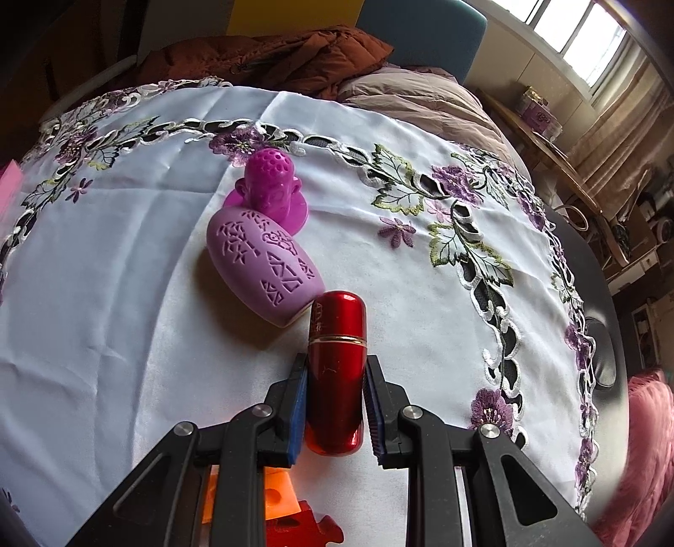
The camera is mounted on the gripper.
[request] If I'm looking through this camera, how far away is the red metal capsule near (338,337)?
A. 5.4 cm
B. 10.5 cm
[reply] B. 10.5 cm
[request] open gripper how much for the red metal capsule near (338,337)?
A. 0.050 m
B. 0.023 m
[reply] B. 0.023 m
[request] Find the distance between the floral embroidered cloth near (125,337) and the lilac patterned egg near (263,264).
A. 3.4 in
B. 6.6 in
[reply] A. 3.4 in
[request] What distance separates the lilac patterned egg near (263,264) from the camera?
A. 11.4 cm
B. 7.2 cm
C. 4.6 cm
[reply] A. 11.4 cm
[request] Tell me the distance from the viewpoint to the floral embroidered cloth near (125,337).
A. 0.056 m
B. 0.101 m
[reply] B. 0.101 m
